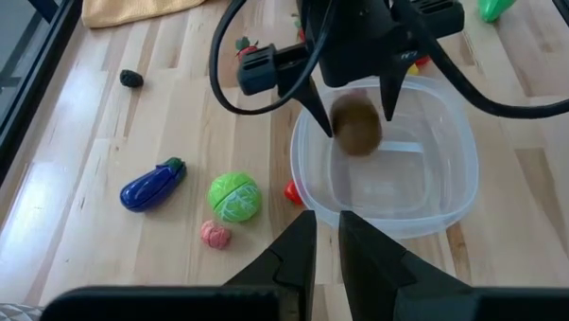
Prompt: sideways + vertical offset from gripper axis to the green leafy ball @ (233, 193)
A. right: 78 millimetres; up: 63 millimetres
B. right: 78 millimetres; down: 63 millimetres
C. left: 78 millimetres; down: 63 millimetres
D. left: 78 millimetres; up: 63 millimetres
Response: C.

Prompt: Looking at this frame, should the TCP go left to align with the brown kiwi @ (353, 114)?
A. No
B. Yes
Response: A.

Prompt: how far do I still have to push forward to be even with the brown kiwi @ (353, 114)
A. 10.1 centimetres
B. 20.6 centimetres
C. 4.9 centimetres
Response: B.

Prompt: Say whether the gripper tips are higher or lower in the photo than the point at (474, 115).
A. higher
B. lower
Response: B.

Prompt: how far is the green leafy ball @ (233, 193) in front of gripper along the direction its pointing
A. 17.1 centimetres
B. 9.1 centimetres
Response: A.

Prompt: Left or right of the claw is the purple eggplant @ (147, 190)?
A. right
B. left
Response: B.

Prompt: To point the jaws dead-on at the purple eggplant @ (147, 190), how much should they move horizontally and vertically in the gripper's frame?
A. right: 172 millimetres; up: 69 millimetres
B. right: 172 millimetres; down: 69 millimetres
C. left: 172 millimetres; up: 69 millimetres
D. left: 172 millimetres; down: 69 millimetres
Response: D.

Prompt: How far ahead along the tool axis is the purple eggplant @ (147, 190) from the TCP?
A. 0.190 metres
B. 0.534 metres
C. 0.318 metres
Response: A.

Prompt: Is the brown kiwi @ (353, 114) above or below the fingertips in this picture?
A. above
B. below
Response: A.

